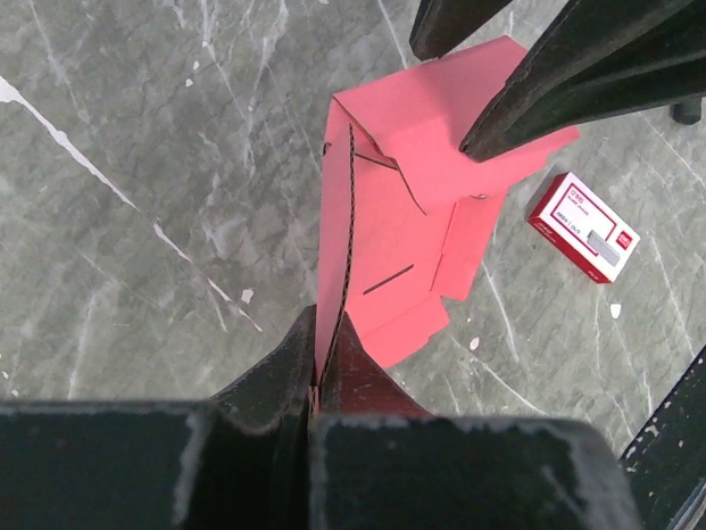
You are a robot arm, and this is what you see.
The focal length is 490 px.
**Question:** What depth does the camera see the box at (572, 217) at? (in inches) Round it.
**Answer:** 12 in

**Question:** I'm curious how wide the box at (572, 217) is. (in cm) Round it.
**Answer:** 4 cm

